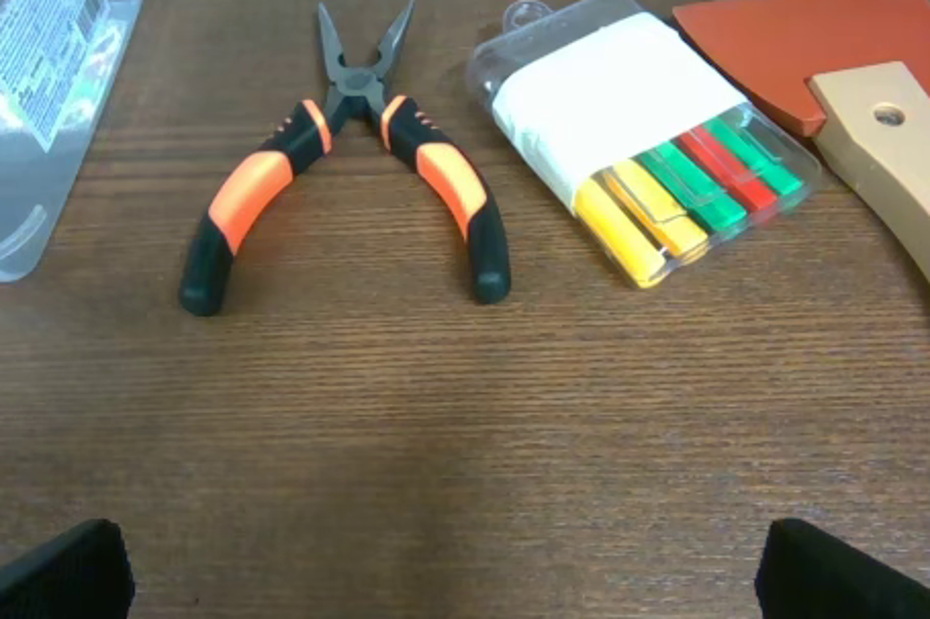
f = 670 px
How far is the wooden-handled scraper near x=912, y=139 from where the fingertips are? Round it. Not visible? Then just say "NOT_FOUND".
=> The fingertips are 23 cm from the wooden-handled scraper near x=912, y=139.
